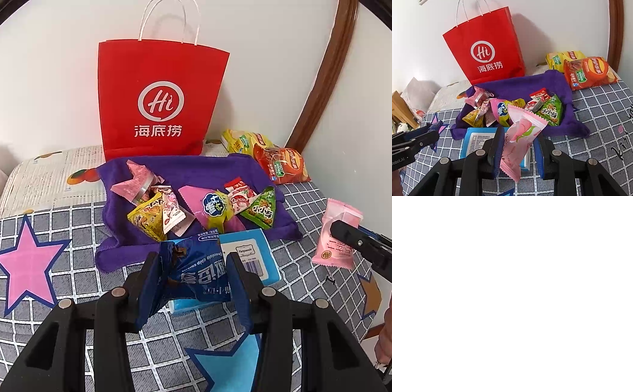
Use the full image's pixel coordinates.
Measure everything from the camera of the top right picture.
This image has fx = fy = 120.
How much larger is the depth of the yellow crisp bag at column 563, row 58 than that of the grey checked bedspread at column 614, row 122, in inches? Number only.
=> 6.9
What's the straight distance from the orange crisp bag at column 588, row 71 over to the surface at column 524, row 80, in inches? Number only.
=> 8.8
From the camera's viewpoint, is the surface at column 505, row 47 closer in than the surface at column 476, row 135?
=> No
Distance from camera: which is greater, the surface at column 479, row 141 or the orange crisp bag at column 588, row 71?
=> orange crisp bag at column 588, row 71
